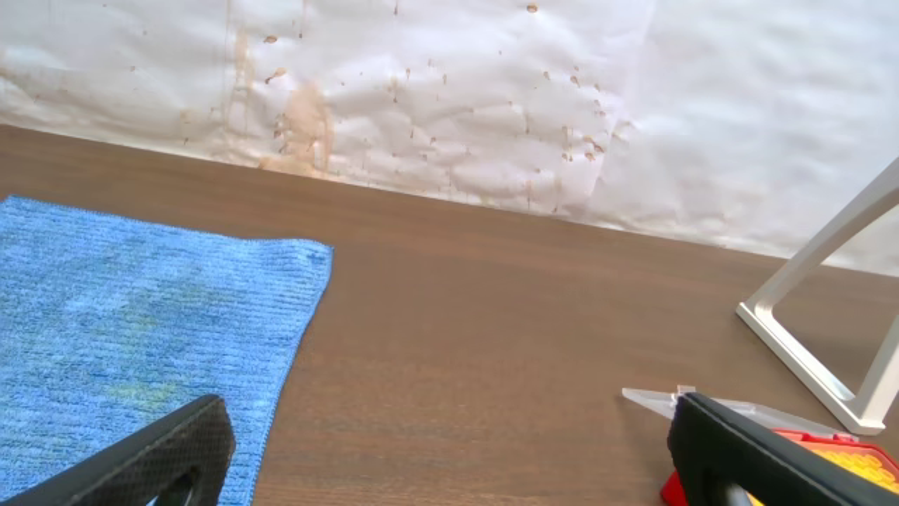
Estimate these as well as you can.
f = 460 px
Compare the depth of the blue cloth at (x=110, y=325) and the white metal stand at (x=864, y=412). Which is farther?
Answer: white metal stand
